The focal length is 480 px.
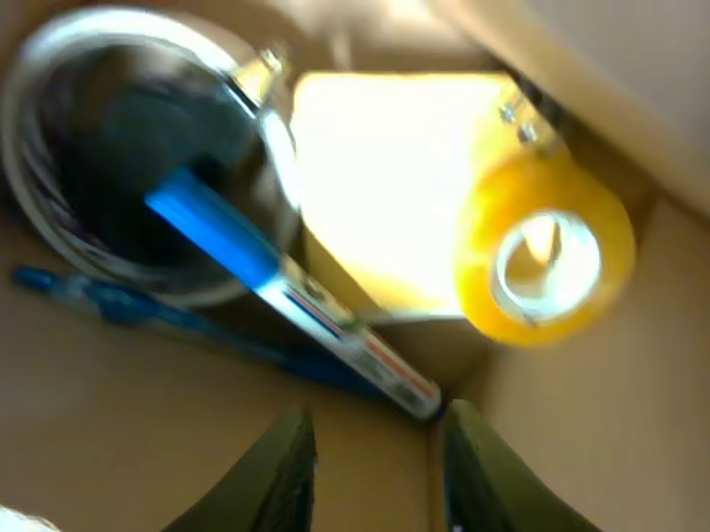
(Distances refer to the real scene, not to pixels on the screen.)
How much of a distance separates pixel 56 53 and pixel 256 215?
0.074 m

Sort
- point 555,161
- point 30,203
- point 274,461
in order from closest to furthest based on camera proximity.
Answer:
point 274,461, point 555,161, point 30,203

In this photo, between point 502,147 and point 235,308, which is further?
point 235,308

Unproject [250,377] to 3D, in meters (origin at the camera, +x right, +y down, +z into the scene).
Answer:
(-0.039, 0.042, 0.181)

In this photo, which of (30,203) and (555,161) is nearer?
(555,161)

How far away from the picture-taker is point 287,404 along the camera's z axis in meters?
0.180

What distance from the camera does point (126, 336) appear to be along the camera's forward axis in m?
0.167

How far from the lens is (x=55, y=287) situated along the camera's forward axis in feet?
0.536

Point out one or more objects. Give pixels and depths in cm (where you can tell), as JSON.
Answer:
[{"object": "blue marker", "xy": [280, 288], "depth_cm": 15.1}, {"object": "round metal tin", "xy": [71, 163], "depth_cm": 16.4}, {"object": "blue pen", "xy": [130, 302], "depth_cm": 16.9}, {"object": "yellow tape roll", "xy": [546, 254]}, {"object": "container", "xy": [130, 429]}]

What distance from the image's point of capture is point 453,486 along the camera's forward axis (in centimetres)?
8.4

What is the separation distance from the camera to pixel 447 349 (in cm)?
19.3

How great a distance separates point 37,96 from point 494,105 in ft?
0.463

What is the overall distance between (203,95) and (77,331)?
0.086 meters

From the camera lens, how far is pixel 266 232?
0.166 m

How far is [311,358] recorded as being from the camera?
19.0 centimetres

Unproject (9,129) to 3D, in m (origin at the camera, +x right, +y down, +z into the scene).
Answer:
(-0.109, -0.043, 0.155)

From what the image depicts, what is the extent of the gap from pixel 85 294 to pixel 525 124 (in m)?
0.154

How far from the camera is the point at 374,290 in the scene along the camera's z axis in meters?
0.175
